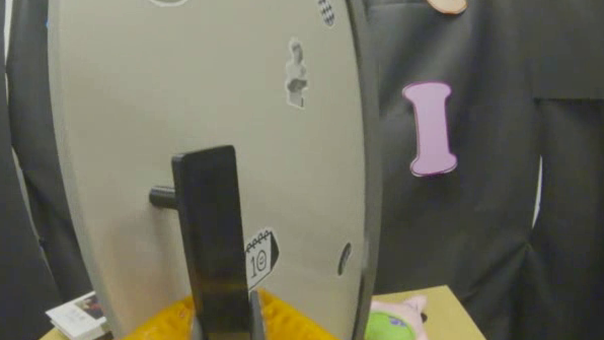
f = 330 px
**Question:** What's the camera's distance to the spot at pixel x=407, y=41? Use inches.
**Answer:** 36.6 inches

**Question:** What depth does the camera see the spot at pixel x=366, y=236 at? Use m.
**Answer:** 0.443 metres

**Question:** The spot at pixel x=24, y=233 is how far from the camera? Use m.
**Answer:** 0.858 metres

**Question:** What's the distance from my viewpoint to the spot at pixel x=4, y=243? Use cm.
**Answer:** 77.8 centimetres

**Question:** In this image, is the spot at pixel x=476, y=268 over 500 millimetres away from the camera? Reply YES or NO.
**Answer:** YES

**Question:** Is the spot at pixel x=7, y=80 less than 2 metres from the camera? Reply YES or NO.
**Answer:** YES

